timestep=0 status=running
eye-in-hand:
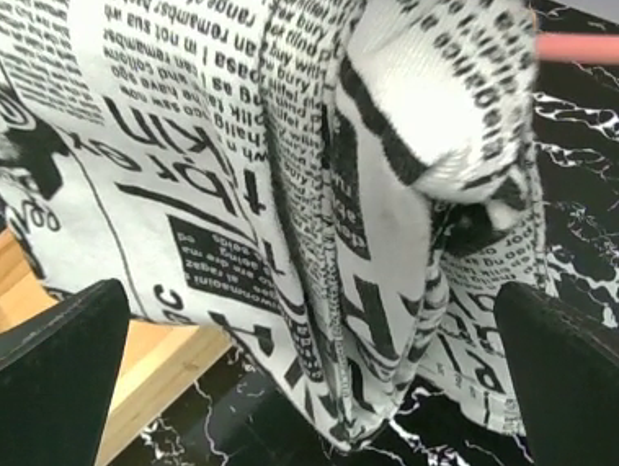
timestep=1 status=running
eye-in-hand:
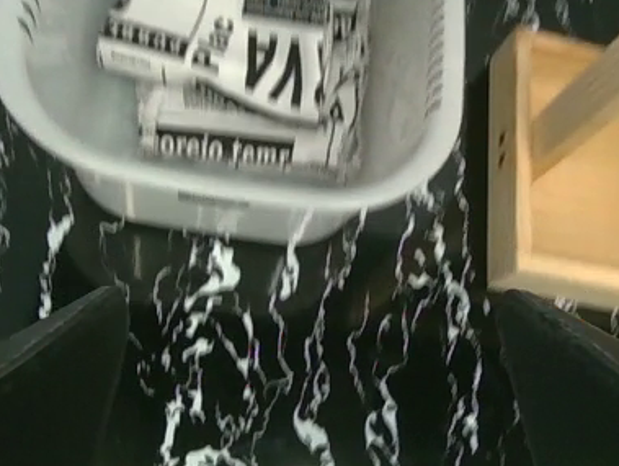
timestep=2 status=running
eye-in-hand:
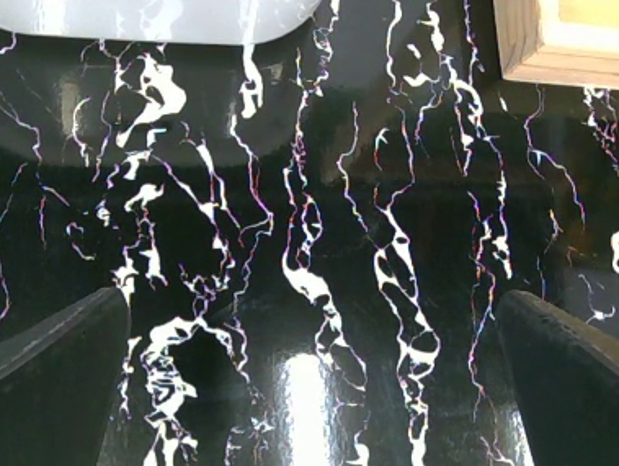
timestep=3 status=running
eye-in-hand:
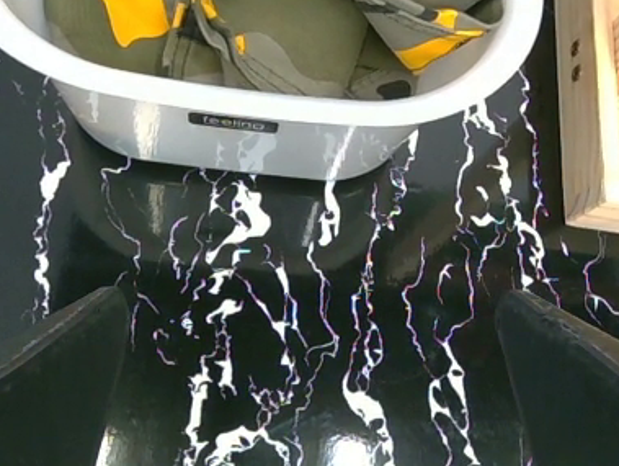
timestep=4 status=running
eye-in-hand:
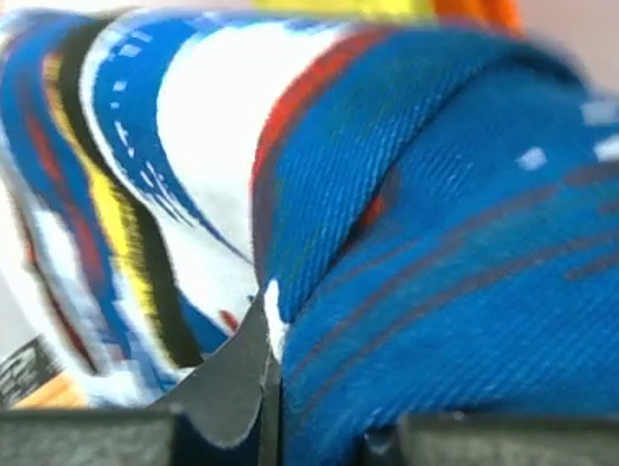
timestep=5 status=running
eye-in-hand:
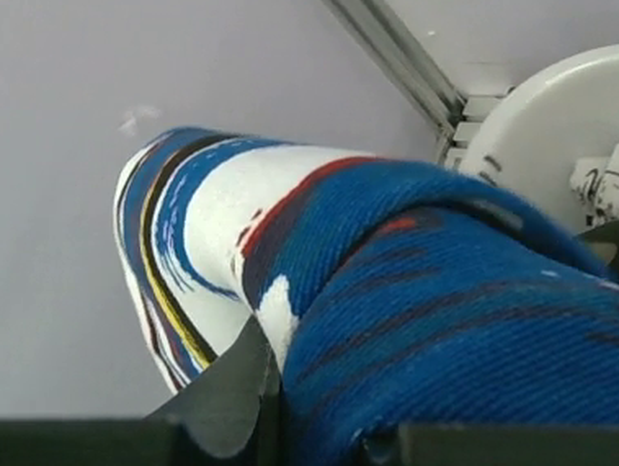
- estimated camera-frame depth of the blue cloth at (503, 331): 0.076 m
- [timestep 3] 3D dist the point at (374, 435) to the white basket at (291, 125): 0.197 m
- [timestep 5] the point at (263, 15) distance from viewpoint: 0.480 m
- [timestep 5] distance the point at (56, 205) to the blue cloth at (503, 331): 0.368 m
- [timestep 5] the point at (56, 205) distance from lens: 0.396 m
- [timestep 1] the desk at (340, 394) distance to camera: 0.484 m
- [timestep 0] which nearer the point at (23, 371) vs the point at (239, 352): The point at (23, 371)
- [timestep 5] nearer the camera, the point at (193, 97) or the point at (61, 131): The point at (61, 131)
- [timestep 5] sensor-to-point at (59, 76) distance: 0.383 m
